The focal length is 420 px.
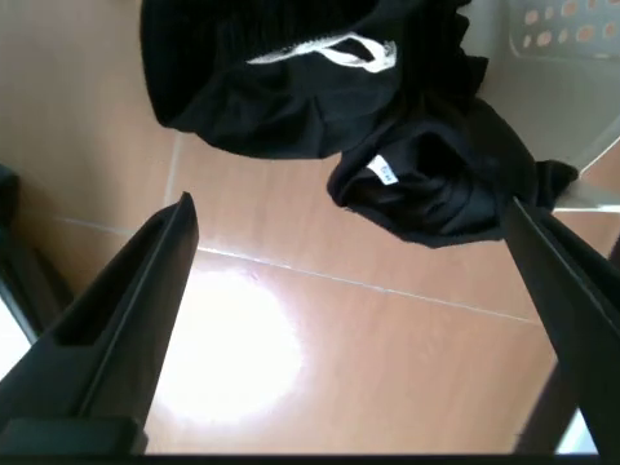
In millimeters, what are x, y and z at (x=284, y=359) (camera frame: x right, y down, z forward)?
(-45, 240, 793)

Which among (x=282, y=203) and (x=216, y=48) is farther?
(x=282, y=203)

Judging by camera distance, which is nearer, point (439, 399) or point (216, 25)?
point (216, 25)

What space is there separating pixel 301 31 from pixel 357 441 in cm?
79.7

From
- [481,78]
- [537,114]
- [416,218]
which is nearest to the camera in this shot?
[416,218]

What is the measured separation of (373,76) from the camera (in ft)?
1.062

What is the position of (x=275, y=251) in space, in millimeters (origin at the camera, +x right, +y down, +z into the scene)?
(-57, 33, 736)

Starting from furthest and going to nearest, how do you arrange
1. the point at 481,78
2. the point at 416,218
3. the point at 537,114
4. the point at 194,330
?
1. the point at 194,330
2. the point at 481,78
3. the point at 537,114
4. the point at 416,218

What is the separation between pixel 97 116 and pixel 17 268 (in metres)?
0.268

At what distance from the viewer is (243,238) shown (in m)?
0.725

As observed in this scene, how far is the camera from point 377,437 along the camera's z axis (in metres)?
0.847

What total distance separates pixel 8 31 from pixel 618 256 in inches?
43.05

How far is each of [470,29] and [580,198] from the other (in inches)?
15.60

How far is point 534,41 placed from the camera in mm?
584

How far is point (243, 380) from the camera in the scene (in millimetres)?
797

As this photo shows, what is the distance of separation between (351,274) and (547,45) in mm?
458

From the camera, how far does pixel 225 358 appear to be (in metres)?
0.779

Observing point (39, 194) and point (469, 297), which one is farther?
point (469, 297)

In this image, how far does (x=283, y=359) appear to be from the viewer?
2.600 feet

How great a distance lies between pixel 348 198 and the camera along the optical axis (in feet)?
1.351

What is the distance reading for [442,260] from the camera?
76.2cm

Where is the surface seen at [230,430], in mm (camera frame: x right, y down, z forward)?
(-151, 384, 815)

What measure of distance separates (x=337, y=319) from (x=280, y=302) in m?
0.111
